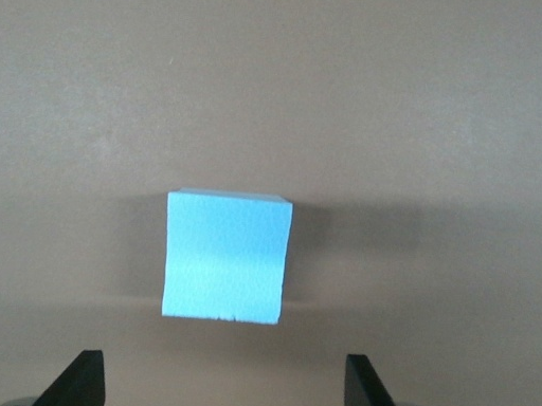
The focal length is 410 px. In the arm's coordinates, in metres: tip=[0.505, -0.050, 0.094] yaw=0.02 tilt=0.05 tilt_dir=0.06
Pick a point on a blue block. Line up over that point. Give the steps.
Blue block: at (228, 237)
Going straight down, the gripper lands at: (228, 307)
Error right in the picture: about 0.002 m
Error up in the picture: about 0.053 m
Picture right, in the arm's axes = (cos(yaw), sin(yaw)) = (cos(0.02), sin(0.02)) = (1.000, 0.020)
Picture up, in the arm's axes = (-sin(yaw), cos(yaw)) = (-0.020, 1.000)
Move = error right * picture right + error up * picture up = 0.002 * (1.000, 0.020) + 0.053 * (-0.020, 1.000) = (0.001, 0.053) m
Target = tip + move = (0.505, -0.050) + (0.001, 0.053) = (0.506, 0.003) m
Length of the move = sqrt(0.001^2 + 0.053^2) = 0.053 m
Lined up to begin with (within 0.02 m)? 0.053 >= 0.02, so no
